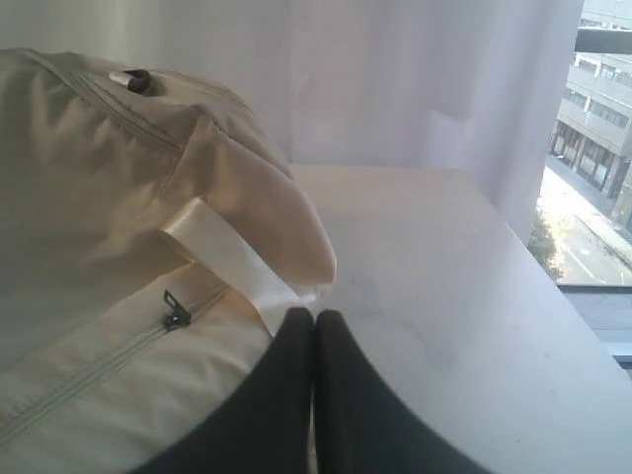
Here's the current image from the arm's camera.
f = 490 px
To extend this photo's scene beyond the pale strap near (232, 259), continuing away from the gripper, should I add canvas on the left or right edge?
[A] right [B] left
B
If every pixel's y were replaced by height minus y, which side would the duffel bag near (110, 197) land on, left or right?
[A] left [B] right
A
